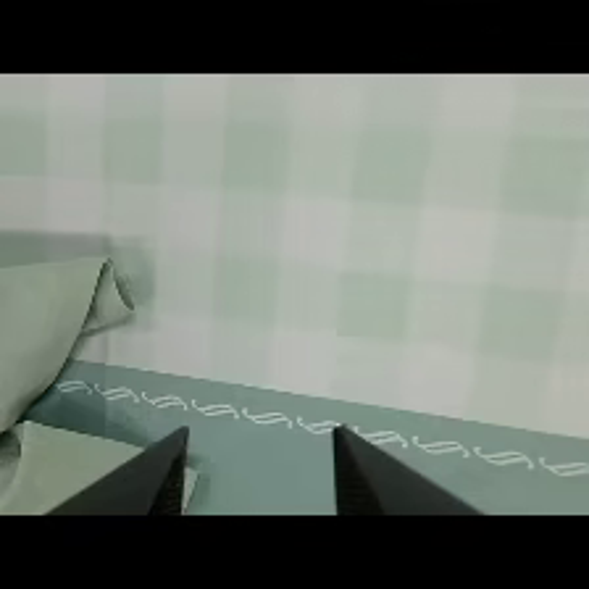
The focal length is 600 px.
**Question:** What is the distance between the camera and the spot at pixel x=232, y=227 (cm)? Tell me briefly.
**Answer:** Looks like 37.2 cm.

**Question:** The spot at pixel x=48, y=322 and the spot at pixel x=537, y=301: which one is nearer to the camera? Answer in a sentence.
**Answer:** Pretty sure it's the spot at pixel x=537, y=301.

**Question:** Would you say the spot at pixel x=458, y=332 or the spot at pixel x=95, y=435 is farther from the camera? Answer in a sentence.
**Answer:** The spot at pixel x=95, y=435 lies farther out.

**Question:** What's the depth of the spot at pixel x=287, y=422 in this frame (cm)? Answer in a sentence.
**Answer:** The spot at pixel x=287, y=422 sits about 38.0 cm away.

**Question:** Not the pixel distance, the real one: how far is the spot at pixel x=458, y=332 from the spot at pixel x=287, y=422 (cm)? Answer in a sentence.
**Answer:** That's roughly 11.7 cm.

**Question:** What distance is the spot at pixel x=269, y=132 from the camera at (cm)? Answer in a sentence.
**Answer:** I'd estimate 35.7 cm.

